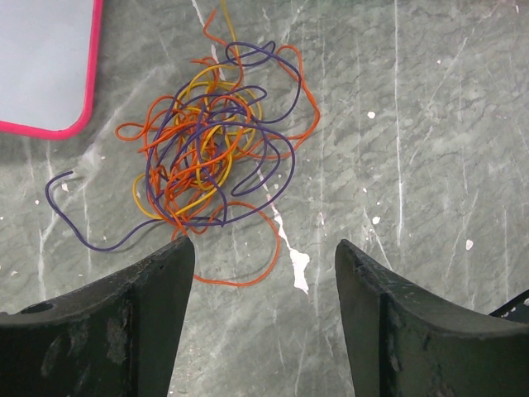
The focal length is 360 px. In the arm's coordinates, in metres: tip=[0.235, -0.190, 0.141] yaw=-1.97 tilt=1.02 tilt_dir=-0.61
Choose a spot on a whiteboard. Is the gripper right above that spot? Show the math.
Whiteboard: at (12, 47)
Where the gripper would land: (217, 238)
Offset right in the picture: about -0.127 m
Offset up in the picture: about 0.108 m
Picture right, in the arm's axes = (cos(yaw), sin(yaw)) = (cos(-1.97), sin(-1.97)) = (-0.389, -0.921)
Picture up, in the arm's axes = (-sin(yaw), cos(yaw)) = (0.921, -0.389)
Move = offset right * picture right + offset up * picture up = -0.127 * (-0.389, -0.921) + 0.108 * (0.921, -0.389) = (0.149, 0.075) m
New position = tip + move = (0.235, -0.190) + (0.149, 0.075) = (0.384, -0.115) m
Distance to move = sqrt(0.149^2 + 0.075^2) = 0.167 m
Lined up (within 0.02 m)? 0.167 >= 0.02, so no
